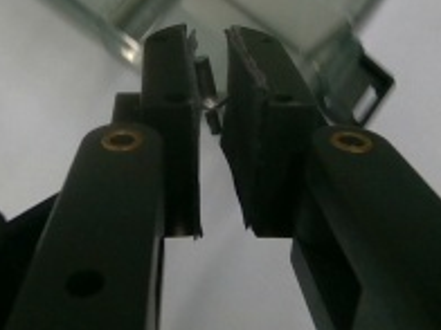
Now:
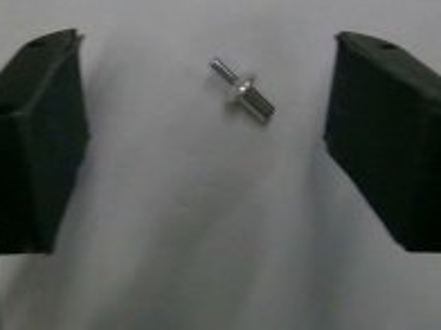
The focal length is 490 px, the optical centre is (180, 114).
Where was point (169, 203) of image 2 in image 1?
out of view
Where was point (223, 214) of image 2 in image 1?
out of view
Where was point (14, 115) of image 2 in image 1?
on the gripper
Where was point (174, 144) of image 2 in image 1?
out of view
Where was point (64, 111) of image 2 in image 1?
on the gripper
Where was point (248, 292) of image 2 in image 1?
out of view
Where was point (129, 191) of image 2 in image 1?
out of view
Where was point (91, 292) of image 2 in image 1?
out of view
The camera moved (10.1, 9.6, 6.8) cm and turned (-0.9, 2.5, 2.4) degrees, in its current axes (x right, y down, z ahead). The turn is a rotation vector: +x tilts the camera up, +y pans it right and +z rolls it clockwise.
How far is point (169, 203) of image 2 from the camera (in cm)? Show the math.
Match in image 1: out of view, so can't triangulate
Depth: about 11.3 cm
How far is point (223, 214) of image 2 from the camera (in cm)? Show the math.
Match in image 1: out of view, so can't triangulate
Depth: about 11.4 cm
